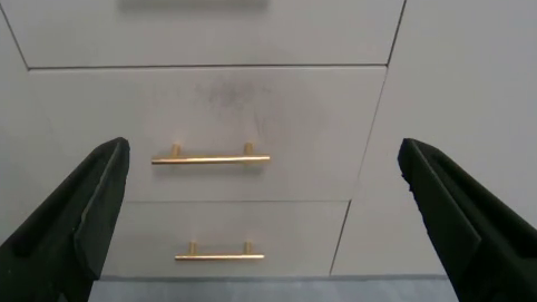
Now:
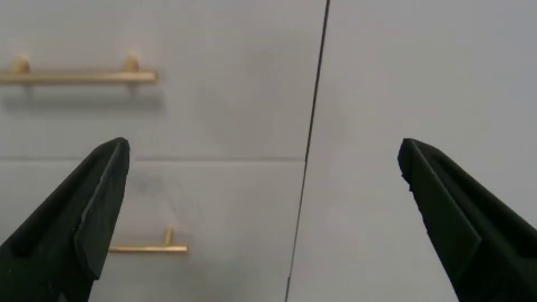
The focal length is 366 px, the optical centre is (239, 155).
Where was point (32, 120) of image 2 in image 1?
[144, 23]
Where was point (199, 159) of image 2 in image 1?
[289, 65]
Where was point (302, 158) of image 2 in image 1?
[384, 63]
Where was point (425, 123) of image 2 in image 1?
[500, 19]
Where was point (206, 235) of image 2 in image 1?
[280, 153]
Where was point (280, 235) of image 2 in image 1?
[348, 153]
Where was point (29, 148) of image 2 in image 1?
[134, 55]
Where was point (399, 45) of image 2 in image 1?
out of view
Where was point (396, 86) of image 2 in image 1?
out of view
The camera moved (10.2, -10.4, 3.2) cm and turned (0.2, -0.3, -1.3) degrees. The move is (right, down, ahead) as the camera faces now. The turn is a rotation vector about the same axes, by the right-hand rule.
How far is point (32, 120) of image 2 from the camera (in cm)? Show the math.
Same point in image 1: (144, 23)
Lens distortion: small
With the camera's turn undone = (144, 23) rotated by (-0.2, 0.3, 1.3) degrees = (149, 23)
Disparity in x = 149 - 32 = 117 px
Pixels from centre = 149 - 239 = -90 px
Depth = (focal length × move right - pixels from centre × move ahead) / disparity = (366 × 10.2 - (-90) × 3.2) / 117 = (3733.2 - (-288)) / 117 = 4021.2 / 117 = 34.4 cm
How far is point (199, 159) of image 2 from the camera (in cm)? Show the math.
Same point in image 1: (289, 65)
Lens distortion: small
With the camera's turn undone = (289, 65) rotated by (-0.2, 0.3, 1.3) degrees = (293, 67)
Disparity in x = 293 - 199 = 94 px
Pixels from centre = 293 - 239 = 54 px
Depth = (focal length × move right - pixels from centre × move ahead) / disparity = (366 × 10.2 - 54 × 3.2) / 94 = (3733.2 - 172.8) / 94 = 3560.4 / 94 = 37.9 cm
